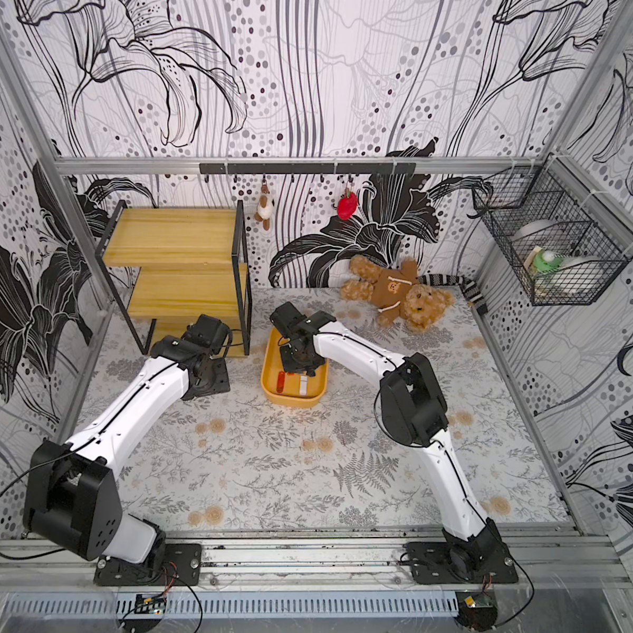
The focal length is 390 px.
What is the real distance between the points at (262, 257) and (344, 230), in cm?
25.8
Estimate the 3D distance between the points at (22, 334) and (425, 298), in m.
1.011
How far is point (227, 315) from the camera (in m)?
0.933
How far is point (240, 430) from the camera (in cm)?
93.8
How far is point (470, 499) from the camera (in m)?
0.643
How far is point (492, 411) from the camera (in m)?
0.964
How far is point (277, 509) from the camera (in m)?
0.822
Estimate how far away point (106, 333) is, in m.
1.134
